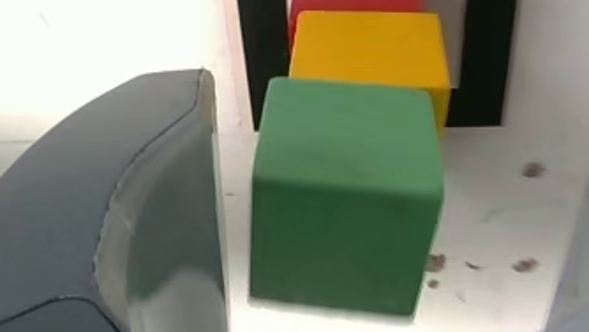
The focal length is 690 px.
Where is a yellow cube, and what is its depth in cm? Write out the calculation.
Position in the image: (394, 50)
Endpoints: (295, 45), (448, 73)
Size in pixels = √((448 − 295)² + (73 − 45)²) = 156 px
Physical size ≈ 4.2 cm
Depth = focal length × physical size / size in pixels = 690 × 4.2 / 156 = 18.6 cm
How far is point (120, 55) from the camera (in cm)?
27.4
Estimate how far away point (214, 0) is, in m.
0.253
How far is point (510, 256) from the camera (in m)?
0.304
